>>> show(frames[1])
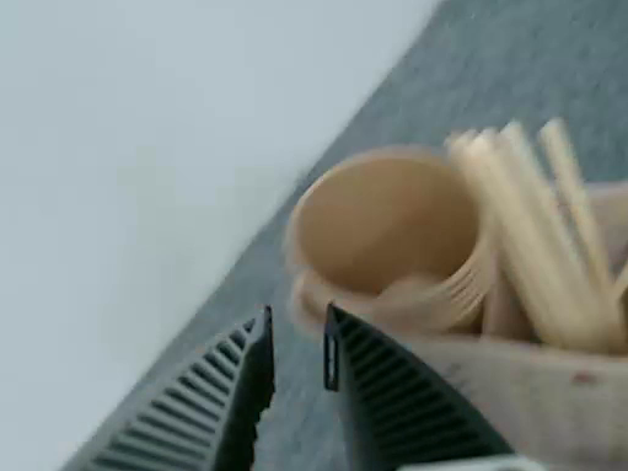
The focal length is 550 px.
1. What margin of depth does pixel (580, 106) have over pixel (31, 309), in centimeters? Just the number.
16
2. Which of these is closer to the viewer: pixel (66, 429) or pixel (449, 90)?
pixel (66, 429)
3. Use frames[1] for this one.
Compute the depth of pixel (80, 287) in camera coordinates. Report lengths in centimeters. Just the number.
40
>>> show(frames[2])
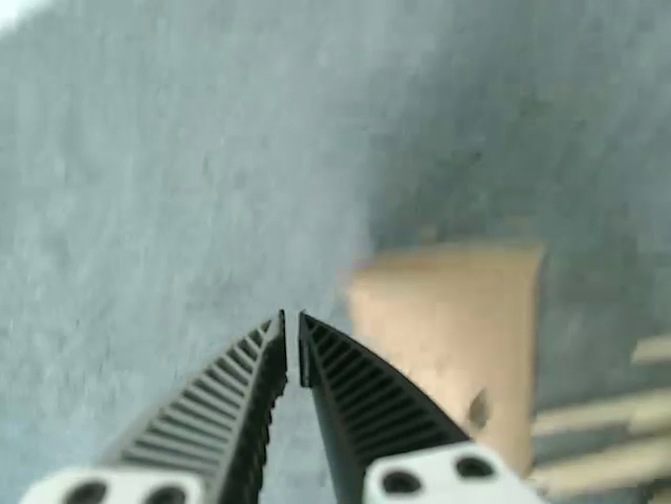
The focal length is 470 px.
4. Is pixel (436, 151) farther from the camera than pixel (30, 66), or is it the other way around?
pixel (30, 66)
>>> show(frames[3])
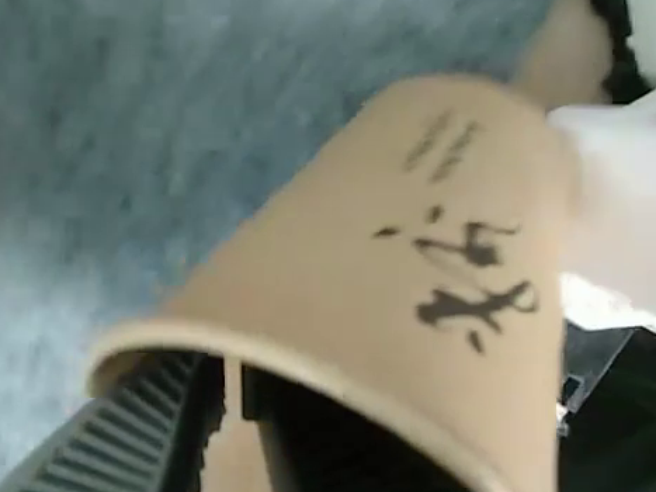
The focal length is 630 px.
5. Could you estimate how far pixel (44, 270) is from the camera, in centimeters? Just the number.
14
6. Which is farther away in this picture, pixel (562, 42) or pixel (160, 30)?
pixel (562, 42)
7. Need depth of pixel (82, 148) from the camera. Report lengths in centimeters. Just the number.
14
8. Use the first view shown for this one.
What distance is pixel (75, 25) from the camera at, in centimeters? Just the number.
37
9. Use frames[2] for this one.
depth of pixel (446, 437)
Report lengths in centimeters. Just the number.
9
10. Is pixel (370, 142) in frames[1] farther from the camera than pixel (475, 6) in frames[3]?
Yes
